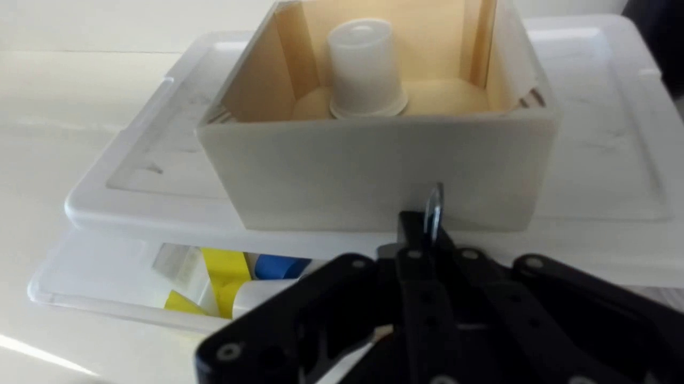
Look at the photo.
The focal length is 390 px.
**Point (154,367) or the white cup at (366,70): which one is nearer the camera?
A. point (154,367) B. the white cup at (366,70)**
B. the white cup at (366,70)

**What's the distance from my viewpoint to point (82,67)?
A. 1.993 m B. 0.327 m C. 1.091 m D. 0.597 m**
D. 0.597 m

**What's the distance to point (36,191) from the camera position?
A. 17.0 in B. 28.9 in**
A. 17.0 in

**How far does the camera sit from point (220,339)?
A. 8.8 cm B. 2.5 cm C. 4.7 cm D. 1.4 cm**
A. 8.8 cm

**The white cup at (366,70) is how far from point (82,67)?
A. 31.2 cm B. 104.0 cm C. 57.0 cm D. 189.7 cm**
C. 57.0 cm

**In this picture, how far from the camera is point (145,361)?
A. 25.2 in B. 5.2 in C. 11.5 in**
C. 11.5 in

